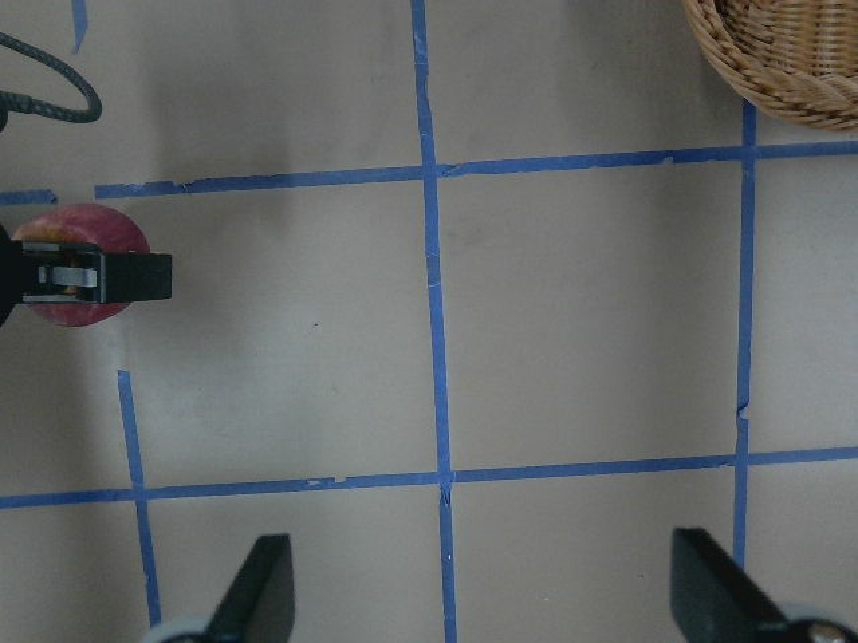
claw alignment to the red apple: Left: 23 centimetres / up: 9 centimetres
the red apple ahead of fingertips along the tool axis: 25 centimetres
